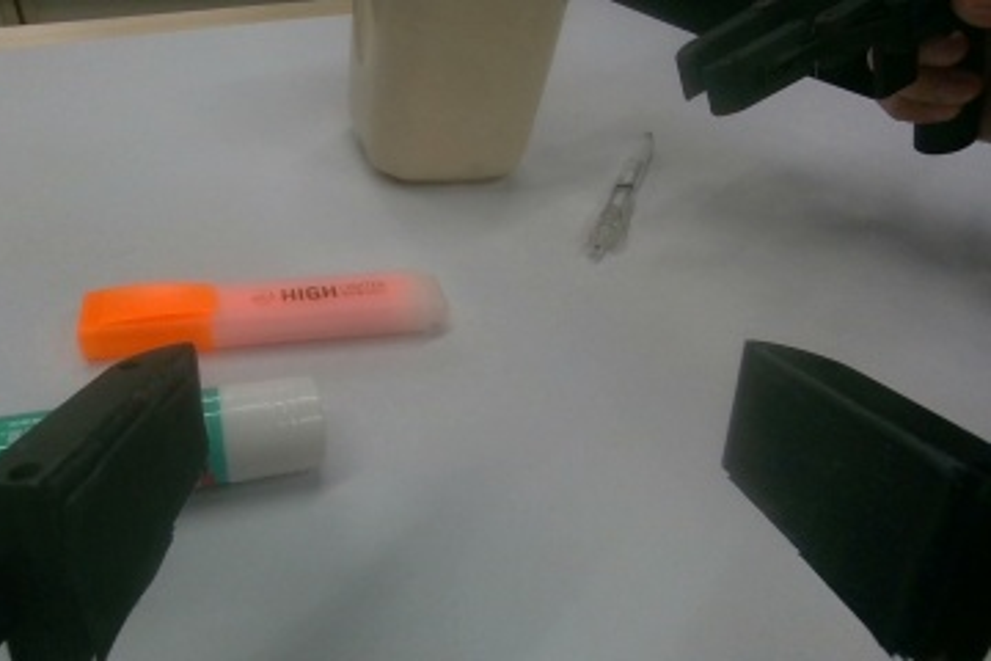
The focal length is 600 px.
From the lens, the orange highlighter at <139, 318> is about 18.8 cm away.
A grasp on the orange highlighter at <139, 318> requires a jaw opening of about 2.0 cm.
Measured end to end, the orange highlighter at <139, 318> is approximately 12.0 cm.
